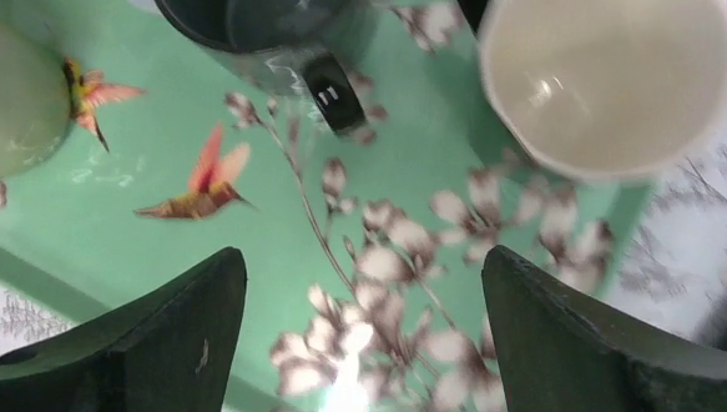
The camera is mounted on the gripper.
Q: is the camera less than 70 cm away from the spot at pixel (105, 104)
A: yep
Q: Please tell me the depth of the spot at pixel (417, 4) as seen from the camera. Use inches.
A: 11.5 in
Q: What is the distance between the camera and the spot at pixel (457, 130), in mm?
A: 287 mm
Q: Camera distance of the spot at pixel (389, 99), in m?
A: 0.290 m
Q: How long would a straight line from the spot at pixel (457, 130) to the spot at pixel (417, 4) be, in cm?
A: 7.3 cm
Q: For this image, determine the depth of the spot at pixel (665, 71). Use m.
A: 0.199 m
